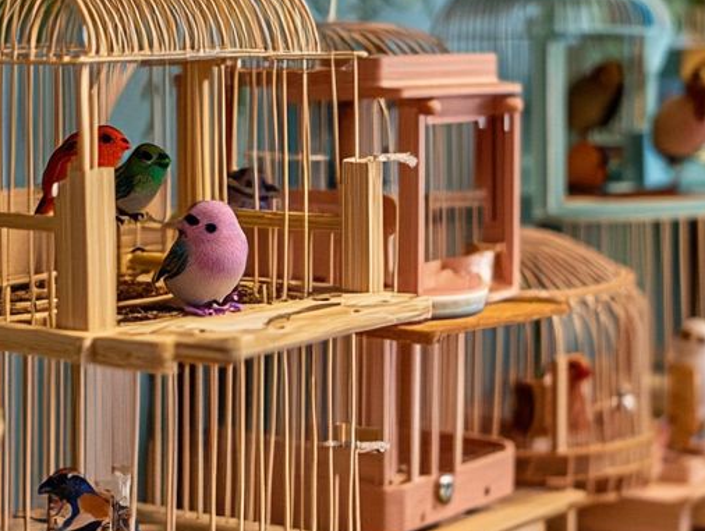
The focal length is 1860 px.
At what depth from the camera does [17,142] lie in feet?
4.82

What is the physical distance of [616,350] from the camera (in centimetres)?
174

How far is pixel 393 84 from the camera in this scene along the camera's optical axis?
53.9 inches

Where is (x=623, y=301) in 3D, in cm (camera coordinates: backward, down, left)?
(-174, 3, -25)

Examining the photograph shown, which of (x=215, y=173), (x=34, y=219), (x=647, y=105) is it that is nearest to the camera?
(x=34, y=219)

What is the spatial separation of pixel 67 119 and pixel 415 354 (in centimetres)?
33

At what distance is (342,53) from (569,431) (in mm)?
536

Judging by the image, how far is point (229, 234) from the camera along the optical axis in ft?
3.78

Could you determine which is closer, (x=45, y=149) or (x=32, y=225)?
(x=32, y=225)

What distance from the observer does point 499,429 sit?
1.77m

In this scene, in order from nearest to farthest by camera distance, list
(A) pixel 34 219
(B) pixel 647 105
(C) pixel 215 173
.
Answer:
(A) pixel 34 219, (C) pixel 215 173, (B) pixel 647 105

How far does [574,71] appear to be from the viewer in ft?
7.08

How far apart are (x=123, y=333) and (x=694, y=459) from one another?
34.2 inches

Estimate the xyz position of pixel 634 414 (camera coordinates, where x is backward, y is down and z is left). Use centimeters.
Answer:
(-176, 14, -26)

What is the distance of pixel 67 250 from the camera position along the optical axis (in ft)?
3.55

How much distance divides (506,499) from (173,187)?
1.39 feet

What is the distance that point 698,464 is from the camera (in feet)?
5.91

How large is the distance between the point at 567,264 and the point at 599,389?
0.12 metres

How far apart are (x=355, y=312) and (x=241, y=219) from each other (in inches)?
7.2

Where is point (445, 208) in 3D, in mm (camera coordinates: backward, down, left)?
(-1602, -49, -78)

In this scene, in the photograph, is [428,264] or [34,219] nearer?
[34,219]

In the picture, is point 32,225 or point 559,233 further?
point 559,233

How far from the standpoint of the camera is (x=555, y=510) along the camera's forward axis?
1630 millimetres
